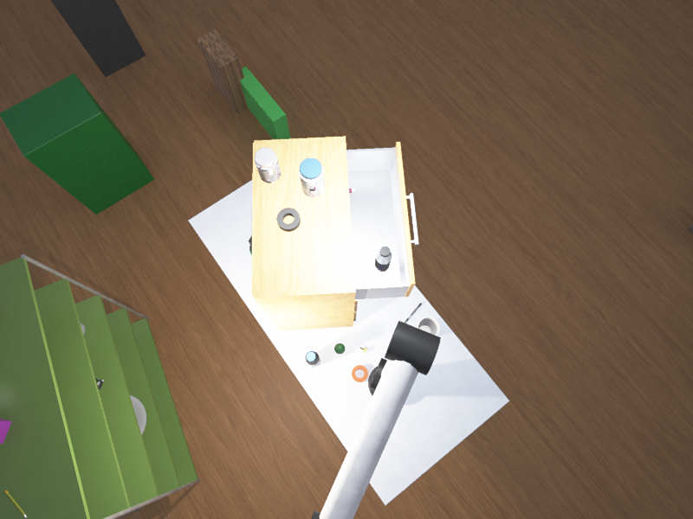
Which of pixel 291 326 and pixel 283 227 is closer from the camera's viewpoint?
pixel 283 227

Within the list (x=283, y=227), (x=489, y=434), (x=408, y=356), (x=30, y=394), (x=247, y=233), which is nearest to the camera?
(x=408, y=356)

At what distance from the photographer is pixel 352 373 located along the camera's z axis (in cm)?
169.0

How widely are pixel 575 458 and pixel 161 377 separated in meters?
2.15

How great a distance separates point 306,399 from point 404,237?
4.588ft

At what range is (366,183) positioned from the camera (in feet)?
5.12

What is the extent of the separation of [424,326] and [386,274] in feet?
1.30

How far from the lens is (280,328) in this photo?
1.71 m

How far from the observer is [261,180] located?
1382mm

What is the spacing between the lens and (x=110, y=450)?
5.387ft

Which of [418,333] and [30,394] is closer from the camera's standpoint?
[418,333]

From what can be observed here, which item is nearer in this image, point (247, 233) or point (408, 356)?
point (408, 356)

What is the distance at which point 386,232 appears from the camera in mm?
1507

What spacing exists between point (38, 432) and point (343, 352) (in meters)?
0.98

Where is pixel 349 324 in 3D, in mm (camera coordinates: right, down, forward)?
(11, 238, 1718)

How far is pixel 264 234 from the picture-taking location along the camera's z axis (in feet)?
4.36

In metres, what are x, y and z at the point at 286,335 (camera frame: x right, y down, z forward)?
(-0.223, 0.281, 1.753)

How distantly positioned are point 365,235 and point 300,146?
34.2cm

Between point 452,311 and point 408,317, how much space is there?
2.983 ft

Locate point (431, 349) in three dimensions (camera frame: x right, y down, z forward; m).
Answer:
(0.212, 0.223, 1.173)

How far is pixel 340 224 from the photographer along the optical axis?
133.7cm

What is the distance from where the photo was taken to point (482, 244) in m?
2.73

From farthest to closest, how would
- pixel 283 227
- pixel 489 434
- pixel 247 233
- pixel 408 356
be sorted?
pixel 489 434 → pixel 247 233 → pixel 283 227 → pixel 408 356
